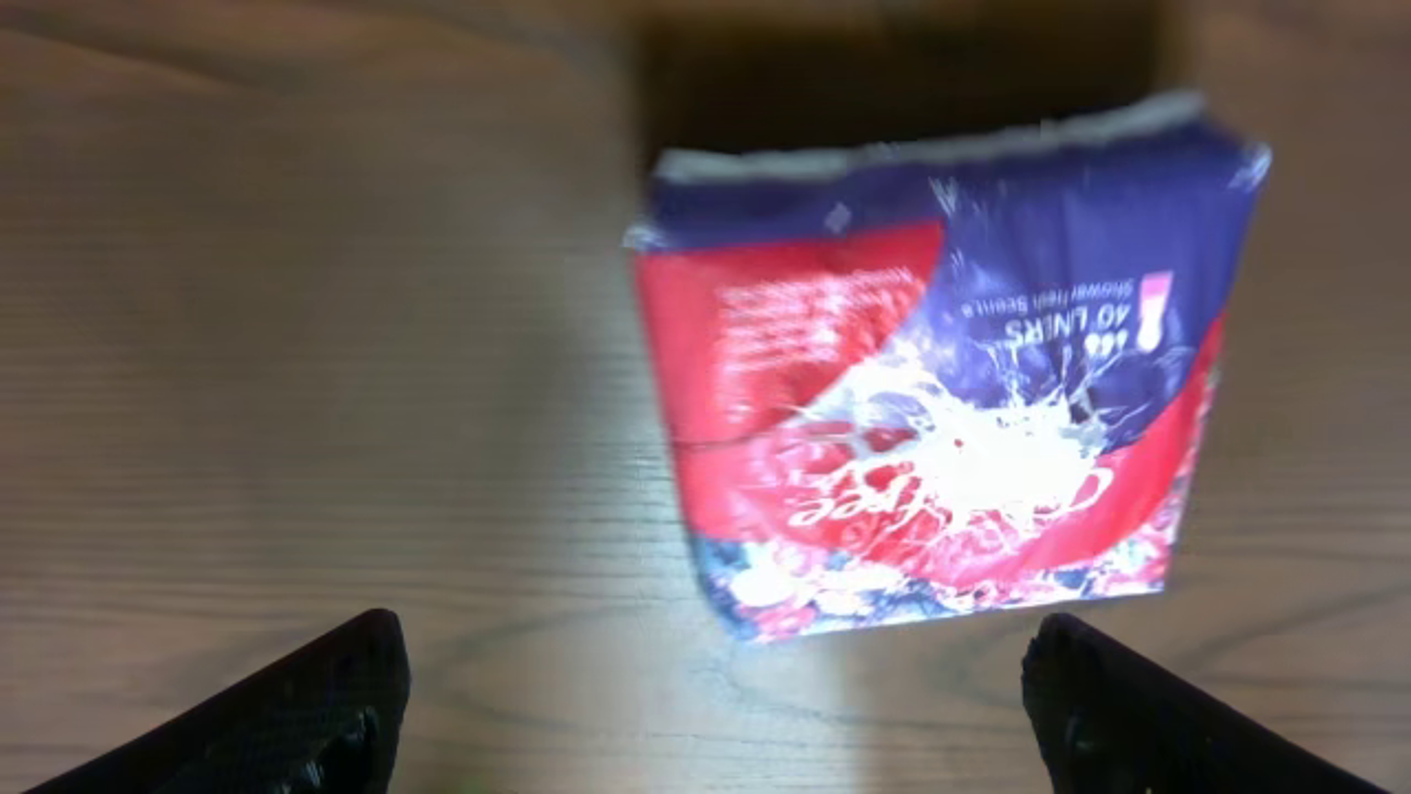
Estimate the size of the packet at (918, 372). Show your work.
Real span ≈ 12.6 cm
Edges: (663, 402), (1219, 338)
Span in the image = sqrt((1219 - 663)^2 + (402 - 338)^2) = 560 px
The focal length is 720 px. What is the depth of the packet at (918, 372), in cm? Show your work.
Distance = focal length * real span / span in the image = 720 * 12.6 / 560 = 16.2 cm
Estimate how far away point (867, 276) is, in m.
0.146
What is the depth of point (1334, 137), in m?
0.190
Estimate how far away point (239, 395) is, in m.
0.221
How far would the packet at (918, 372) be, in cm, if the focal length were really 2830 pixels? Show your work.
Distance = focal length * real span / span in the image = 2830 * 12.6 / 560 = 63.7 cm
